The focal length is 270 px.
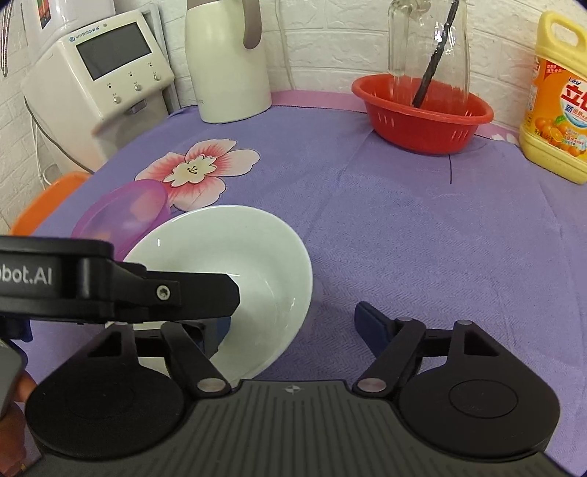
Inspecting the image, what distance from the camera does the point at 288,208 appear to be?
0.230m

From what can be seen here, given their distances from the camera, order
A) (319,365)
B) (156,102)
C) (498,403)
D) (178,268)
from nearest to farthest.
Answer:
(498,403) → (319,365) → (178,268) → (156,102)

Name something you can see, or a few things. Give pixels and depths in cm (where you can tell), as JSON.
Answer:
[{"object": "orange stool", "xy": [48, 198]}, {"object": "red colander", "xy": [422, 121], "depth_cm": 23.7}, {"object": "purple tablecloth", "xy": [404, 228], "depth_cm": 20.2}, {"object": "glass jar", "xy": [429, 48]}, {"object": "white appliance", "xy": [99, 73], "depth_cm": 33.3}, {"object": "white bowl", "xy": [250, 257], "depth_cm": 16.3}]

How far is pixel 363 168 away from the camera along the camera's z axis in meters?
0.262

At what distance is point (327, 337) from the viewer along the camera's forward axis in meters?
0.151

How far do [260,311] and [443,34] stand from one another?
31.7 centimetres

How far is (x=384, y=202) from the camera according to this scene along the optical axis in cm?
22.5

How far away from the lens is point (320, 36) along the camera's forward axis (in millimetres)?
354

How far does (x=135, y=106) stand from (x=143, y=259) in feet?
1.519

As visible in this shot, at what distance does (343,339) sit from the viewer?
148mm

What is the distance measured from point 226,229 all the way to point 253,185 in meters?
0.107

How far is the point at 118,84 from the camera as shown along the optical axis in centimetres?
37.1

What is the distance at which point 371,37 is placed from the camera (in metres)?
0.326

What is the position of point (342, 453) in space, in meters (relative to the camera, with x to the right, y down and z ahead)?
(0.008, 0.037, 0.035)

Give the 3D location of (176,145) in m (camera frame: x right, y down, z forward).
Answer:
(-0.170, -0.134, 0.352)

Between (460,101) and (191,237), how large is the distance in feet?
1.022

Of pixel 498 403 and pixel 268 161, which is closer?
pixel 498 403

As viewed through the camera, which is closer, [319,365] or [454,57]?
[319,365]
